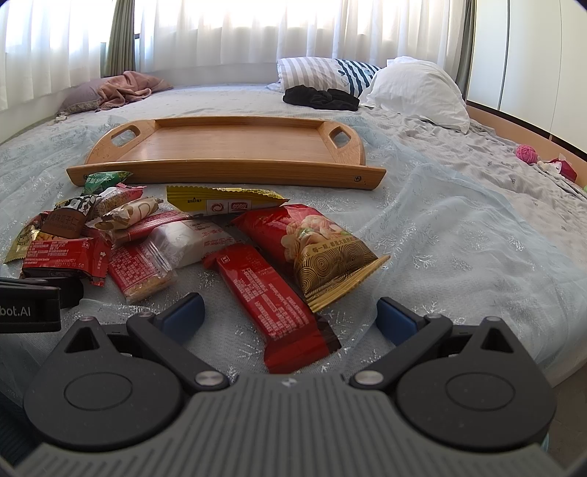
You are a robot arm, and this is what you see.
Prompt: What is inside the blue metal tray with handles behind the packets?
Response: The tray is brown and looks wooden, not blue metal, and it appears empty.

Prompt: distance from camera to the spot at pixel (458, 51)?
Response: ~1.330 m.

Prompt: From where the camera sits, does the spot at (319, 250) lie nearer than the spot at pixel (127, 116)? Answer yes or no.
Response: Yes.

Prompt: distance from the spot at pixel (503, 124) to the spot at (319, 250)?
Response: ~1.515 m.

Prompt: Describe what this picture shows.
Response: A black two-fingered gripper is in front of a pile of wrapped snack packets on a bed covered with a pale sheet, with a wooden tray behind them and pillows and curtains in the background.

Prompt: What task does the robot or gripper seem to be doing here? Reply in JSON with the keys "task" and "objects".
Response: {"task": "seems to be picking up or sorting packaged snacks, perhaps to put them on the tray", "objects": ["snack packets", "wooden tray"]}

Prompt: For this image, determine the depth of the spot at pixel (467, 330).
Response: ~0.074 m.

